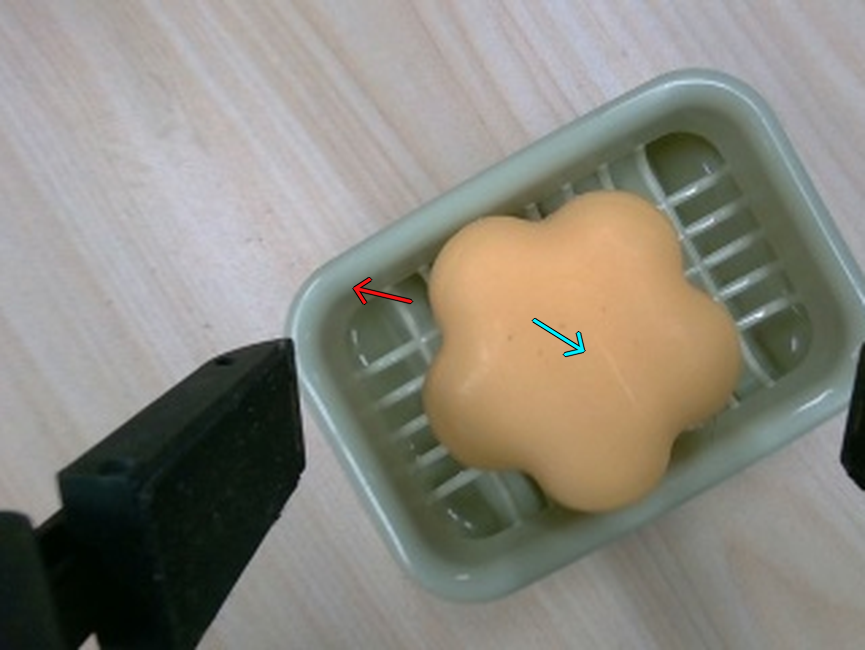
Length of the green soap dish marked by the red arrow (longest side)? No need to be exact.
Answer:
5 inches
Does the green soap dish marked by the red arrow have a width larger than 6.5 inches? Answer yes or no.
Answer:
no
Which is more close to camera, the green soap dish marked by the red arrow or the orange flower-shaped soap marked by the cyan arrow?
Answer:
the orange flower-shaped soap
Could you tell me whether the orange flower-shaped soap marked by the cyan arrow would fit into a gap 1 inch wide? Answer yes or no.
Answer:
no
